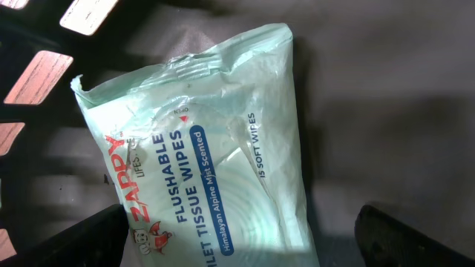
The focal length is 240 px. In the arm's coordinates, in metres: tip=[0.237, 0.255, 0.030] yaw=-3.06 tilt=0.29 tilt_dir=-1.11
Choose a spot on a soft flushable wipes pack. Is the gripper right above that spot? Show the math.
Soft flushable wipes pack: at (191, 118)
Going straight down, the gripper lands at: (236, 219)
Gap right in the image ≈ -0.013 m
Gap up in the image ≈ 0.041 m
Image right, in the arm's axes = (cos(yaw), sin(yaw)) = (cos(-3.06), sin(-3.06)) = (-0.997, -0.082)
Image up, in the arm's axes = (-sin(yaw), cos(yaw)) = (0.082, -0.997)
Move = gap right × image right + gap up × image up = -0.013 × (-0.997, -0.082) + 0.041 × (0.082, -0.997) = (0.016, -0.040) m
Target = tip + move = (0.237, 0.255) + (0.016, -0.040) = (0.253, 0.215) m
Length of the move = √(0.016² + (-0.040)²) = 0.043 m
Lined up (within 0.02 m)? 0.043 ≥ 0.02, so no
